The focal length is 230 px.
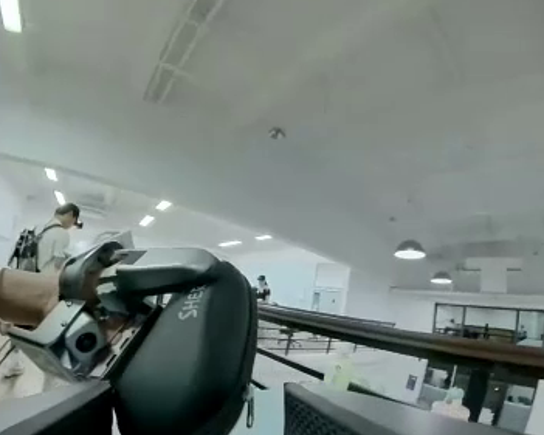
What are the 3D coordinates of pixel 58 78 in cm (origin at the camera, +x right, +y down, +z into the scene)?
(-265.3, -212.9, 221.1)

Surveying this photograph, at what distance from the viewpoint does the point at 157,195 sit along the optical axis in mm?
3119

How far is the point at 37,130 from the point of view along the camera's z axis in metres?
2.111

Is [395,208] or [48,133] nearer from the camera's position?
[48,133]

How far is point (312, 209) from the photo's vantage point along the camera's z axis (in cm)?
462.0

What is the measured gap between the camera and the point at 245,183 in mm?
3871

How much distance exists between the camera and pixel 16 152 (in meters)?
1.937

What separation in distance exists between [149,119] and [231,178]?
59.68 inches

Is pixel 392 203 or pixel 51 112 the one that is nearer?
pixel 51 112

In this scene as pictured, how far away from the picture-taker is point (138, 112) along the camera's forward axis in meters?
2.912

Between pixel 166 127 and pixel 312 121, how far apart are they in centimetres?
207.3

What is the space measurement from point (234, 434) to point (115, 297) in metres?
0.476

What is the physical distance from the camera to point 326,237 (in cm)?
486.7

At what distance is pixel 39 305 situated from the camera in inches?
5.31

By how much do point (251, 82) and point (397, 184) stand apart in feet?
10.181

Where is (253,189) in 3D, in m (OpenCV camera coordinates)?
(-0.293, -0.462, 3.956)

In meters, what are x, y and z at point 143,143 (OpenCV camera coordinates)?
(-1.724, -1.129, 2.980)

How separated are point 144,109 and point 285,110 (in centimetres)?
196.2

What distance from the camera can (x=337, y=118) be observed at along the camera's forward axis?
340.8 cm

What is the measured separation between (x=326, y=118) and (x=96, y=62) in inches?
121.46

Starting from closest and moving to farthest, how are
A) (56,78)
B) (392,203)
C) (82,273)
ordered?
(82,273)
(56,78)
(392,203)

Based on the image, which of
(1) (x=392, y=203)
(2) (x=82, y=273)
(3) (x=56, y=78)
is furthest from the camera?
(1) (x=392, y=203)
